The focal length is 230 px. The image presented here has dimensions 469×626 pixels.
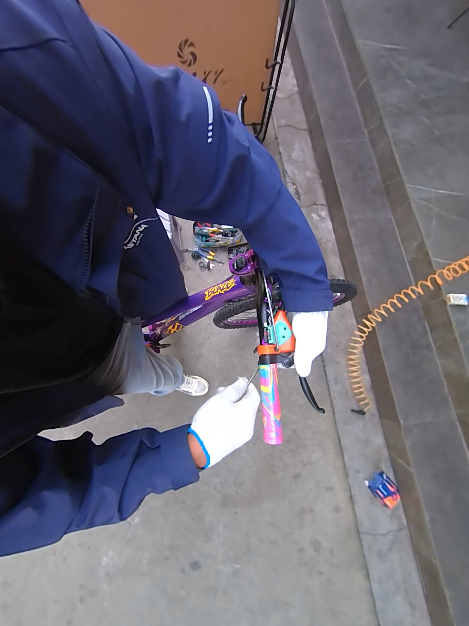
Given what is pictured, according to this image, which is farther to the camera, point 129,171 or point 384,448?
point 384,448

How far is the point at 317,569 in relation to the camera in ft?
3.653

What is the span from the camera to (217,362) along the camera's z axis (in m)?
1.338

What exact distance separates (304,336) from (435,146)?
172.2 cm

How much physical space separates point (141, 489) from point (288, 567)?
1.308 metres

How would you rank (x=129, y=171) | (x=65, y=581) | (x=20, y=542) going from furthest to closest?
(x=65, y=581) > (x=20, y=542) > (x=129, y=171)

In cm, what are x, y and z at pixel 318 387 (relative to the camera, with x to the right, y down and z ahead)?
(46.6, 41.3, 128.5)

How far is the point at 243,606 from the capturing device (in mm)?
1060

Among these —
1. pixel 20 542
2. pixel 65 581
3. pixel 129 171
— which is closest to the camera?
pixel 129 171

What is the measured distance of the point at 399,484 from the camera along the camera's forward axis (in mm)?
1172

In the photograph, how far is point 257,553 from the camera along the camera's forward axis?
1.106 metres

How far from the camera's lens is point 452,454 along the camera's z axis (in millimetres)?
1069

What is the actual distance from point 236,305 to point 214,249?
2.368 feet

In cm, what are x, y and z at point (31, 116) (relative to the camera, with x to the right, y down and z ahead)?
(-14.2, -13.7, 16.1)

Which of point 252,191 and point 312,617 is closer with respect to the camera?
point 252,191

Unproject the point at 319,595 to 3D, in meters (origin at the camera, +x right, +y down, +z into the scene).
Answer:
(0.400, 1.321, 1.082)

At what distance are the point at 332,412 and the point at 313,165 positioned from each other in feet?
5.428

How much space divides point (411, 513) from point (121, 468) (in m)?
1.478

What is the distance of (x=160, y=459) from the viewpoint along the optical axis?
0.318 m

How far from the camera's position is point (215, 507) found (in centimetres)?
116.5

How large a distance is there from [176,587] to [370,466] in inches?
43.89

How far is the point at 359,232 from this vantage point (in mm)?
1449

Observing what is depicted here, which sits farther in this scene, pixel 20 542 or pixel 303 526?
pixel 303 526
